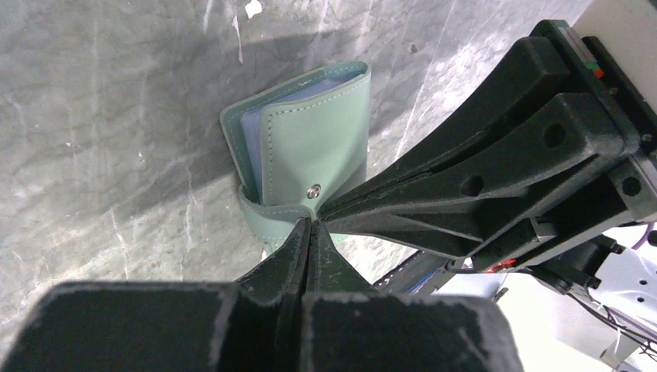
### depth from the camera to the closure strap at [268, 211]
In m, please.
Around 0.152 metres

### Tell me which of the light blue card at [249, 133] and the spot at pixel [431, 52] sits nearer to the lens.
The light blue card at [249, 133]

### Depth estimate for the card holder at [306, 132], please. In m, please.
Around 0.142 metres

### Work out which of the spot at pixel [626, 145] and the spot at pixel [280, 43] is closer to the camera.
The spot at pixel [626, 145]

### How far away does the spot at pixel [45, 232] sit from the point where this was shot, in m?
Around 0.122 metres

